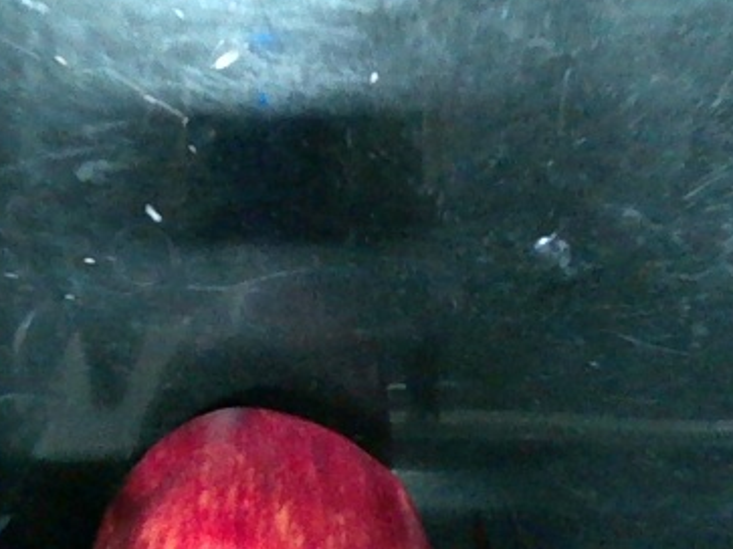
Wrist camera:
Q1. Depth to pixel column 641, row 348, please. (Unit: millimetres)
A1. 179

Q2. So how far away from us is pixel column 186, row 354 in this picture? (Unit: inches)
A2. 6.8

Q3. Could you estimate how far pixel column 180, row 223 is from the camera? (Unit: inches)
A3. 6.4

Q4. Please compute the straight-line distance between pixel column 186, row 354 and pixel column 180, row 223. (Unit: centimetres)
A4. 3.0

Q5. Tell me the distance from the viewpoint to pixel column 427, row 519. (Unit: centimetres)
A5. 19.1

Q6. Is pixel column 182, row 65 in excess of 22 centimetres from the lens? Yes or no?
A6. No.

